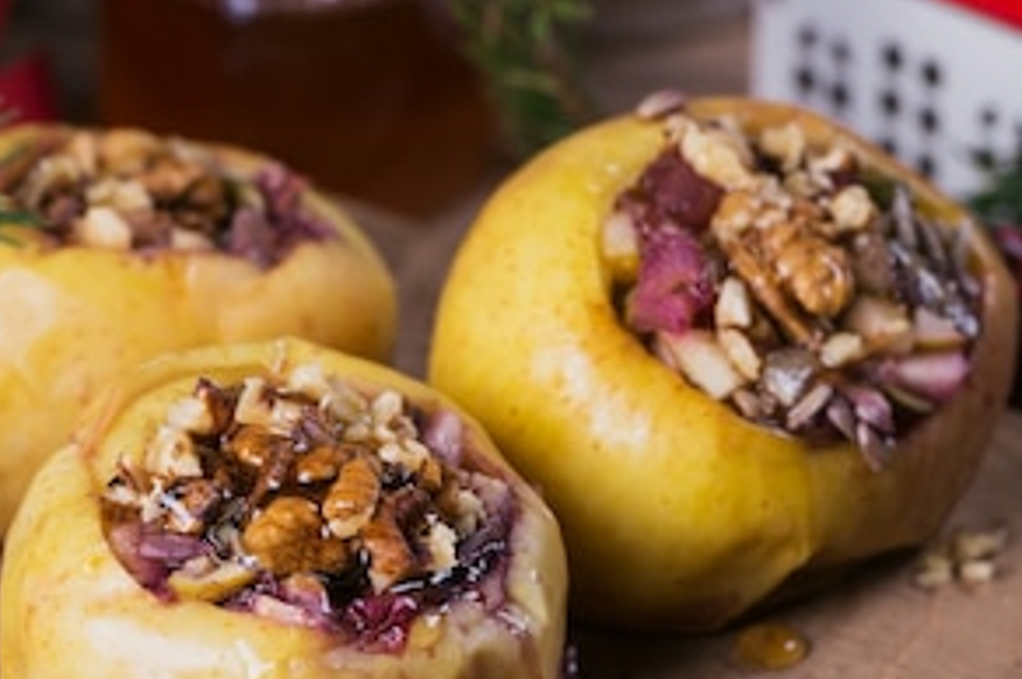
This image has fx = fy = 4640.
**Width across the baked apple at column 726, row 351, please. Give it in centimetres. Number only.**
7.5

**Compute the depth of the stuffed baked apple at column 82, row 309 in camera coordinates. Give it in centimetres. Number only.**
61.8

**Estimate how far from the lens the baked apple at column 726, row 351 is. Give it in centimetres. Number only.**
60.6

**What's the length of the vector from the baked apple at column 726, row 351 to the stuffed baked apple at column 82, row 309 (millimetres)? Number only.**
86

